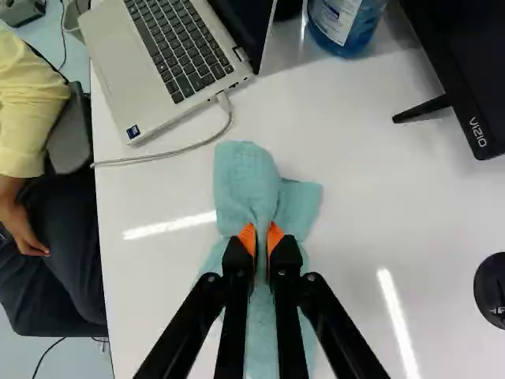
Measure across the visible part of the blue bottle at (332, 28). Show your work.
True size ≈ 9.1 cm
Edges: (309, 28), (375, 28)
Size in the image = 375 - 309 = 66 px
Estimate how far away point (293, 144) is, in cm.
26.4
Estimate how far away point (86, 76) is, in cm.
132.0
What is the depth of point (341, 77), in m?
0.276
